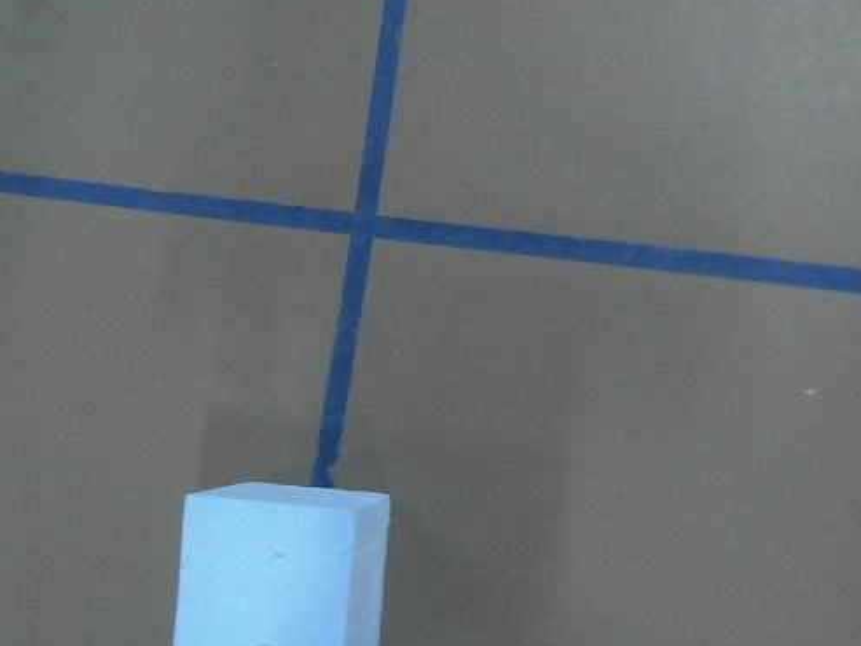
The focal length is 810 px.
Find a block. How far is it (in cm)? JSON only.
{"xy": [283, 563], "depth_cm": 26.0}
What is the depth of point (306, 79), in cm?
35.3
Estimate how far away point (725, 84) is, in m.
0.322
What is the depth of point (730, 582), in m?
0.297
